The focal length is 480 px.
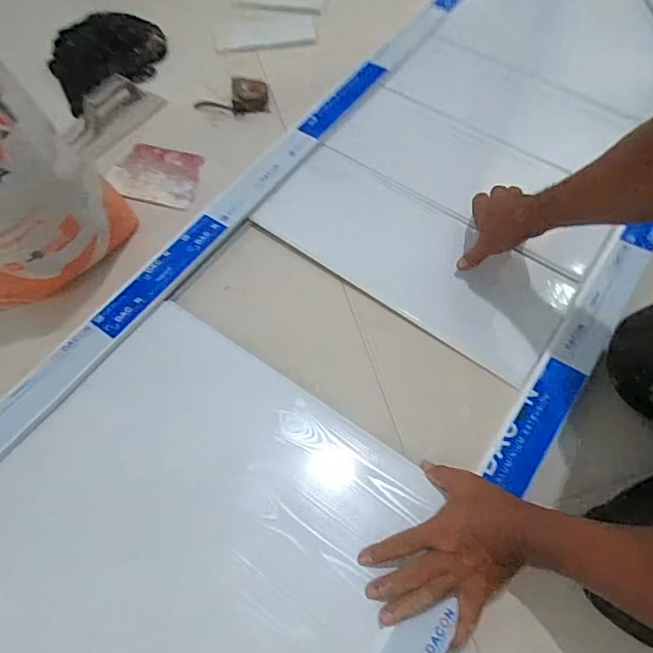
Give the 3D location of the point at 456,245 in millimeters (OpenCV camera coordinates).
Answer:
(216, -134, 800)

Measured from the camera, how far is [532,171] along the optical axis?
0.902 meters

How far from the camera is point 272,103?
3.061 feet

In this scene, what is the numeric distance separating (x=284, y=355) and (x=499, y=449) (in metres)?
0.329

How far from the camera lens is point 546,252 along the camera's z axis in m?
0.764

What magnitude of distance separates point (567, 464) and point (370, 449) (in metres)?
0.262

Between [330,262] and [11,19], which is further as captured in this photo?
[11,19]

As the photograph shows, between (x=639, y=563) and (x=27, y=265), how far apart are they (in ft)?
2.485

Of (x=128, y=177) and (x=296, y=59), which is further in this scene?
(x=296, y=59)

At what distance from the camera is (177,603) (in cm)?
52.1

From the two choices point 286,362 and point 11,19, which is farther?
point 11,19

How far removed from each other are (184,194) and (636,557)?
2.589 feet

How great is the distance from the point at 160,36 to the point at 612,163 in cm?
95.6

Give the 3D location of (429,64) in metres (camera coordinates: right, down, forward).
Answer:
(0.208, -0.531, 0.979)

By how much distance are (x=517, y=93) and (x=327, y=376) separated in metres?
0.713

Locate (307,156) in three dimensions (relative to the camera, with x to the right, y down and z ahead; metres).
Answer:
(-0.034, -0.298, 0.844)

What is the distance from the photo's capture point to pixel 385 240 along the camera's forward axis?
0.803 meters

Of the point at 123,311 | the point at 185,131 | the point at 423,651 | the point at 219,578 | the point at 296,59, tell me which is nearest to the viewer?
the point at 423,651

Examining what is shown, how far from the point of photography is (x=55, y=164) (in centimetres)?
60.2

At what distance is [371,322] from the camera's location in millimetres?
728

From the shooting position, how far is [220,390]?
62.7 cm

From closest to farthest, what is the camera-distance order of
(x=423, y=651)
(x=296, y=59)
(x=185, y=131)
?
(x=423, y=651) < (x=185, y=131) < (x=296, y=59)

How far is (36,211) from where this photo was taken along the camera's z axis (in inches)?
22.94
